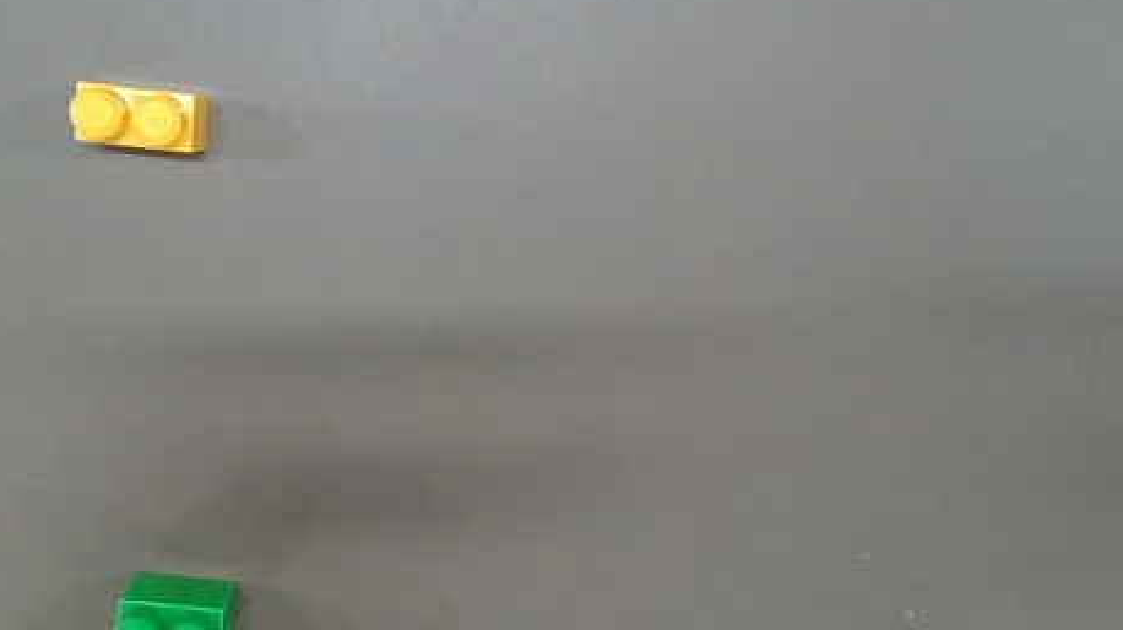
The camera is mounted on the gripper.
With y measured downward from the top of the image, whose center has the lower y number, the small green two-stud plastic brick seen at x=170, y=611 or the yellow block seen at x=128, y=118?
the yellow block
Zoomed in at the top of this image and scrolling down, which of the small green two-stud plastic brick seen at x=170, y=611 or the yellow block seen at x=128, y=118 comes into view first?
the yellow block
